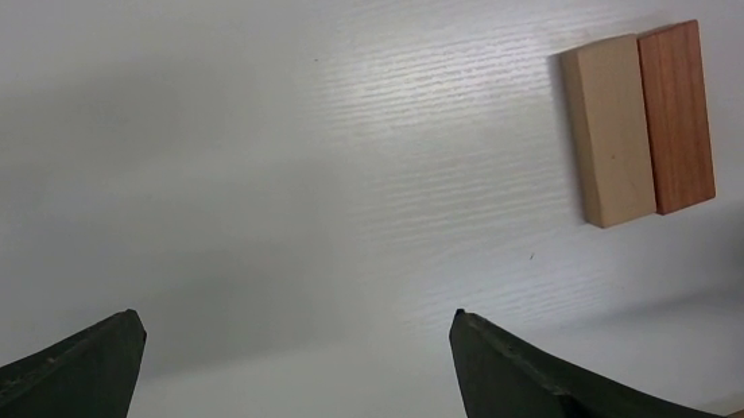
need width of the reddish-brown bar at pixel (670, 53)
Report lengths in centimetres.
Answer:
approx. 3.0 cm
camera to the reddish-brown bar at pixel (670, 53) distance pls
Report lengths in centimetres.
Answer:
approx. 24.6 cm
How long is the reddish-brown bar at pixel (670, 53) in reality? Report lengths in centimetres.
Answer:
approx. 8.9 cm
